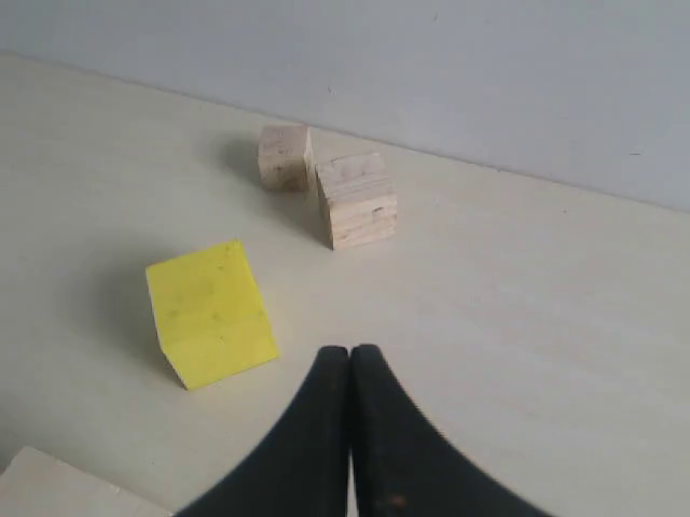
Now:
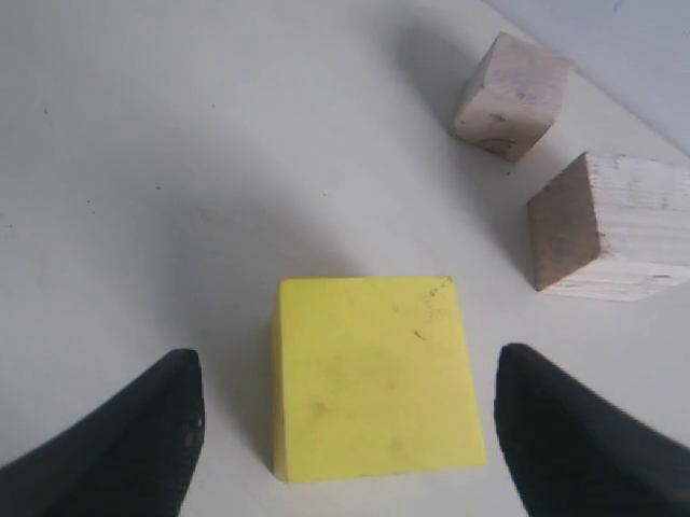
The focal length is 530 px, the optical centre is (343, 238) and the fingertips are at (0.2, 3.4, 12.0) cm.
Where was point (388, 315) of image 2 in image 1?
[204, 264]
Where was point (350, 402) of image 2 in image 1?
[189, 306]
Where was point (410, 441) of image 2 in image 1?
[223, 312]
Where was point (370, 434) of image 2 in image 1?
[201, 315]
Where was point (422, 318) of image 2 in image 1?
[222, 260]
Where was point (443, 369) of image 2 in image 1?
[236, 277]
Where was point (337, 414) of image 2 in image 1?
[183, 313]
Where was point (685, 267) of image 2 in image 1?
[382, 197]
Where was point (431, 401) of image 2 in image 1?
[232, 292]
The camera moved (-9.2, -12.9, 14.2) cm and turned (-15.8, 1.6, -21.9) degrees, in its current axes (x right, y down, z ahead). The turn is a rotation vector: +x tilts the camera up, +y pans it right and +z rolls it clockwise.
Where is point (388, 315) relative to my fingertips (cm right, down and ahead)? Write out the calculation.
Match in image 1: (204, 264)
Lens distortion: small
Without the rotation = (204, 264) rotated by (15.8, -1.6, 21.9) degrees = (212, 59)
Parallax in y = 59 − 315 = -256 px
Pixels from centre = 59 − 238 = -179 px
Depth = (focal length × move down − pixels from centre × move ahead) ÷ parallax = (530 × (-12.9) − (-179) × 14.2) ÷ (-256) = (-6837 − (-2541.8)) ÷ (-256) = -4295.2 ÷ (-256) = 16.8 cm
Right of the camera = (x − centre x) × depth ÷ focal length = (388 − 343) × 16.8 ÷ 530 = 1.4 cm
Down from the camera = (y − centre y) × depth ÷ focal length = (315 − 238) × 16.8 ÷ 530 = 2.4 cm
Offset = (right, down, depth) − fingertips = (1.4, 2.4, 16.8) − (0.2, 3.4, 12.0) = (1.2, -1.0, 4.8) cm
Is that point where the fingertips would close? no
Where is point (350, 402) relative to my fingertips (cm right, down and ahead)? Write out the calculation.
Match in image 1: (189, 306)
Lens distortion: small
Without the rotation = (189, 306) rotated by (15.8, -1.6, 21.9) degrees = (184, 95)
Parallax in y = 95 − 402 = -307 px
Pixels from centre = 95 − 238 = -143 px
Depth = (focal length × move down − pixels from centre × move ahead) ÷ parallax = (530 × (-12.9) − (-143) × 14.2) ÷ (-307) = (-6837 − (-2030.6)) ÷ (-307) = -4806.4 ÷ (-307) = 15.7 cm
Right of the camera = (x − centre x) × depth ÷ focal length = (350 − 343) × 15.7 ÷ 530 = 0.2 cm
Down from the camera = (y − centre y) × depth ÷ focal length = (402 − 238) × 15.7 ÷ 530 = 4.9 cm
Offset = (right, down, depth) − fingertips = (0.2, 4.9, 15.7) − (0.2, 3.4, 12.0) = (0.0, 1.5, 3.7) cm
Is that point where the fingertips would close? no
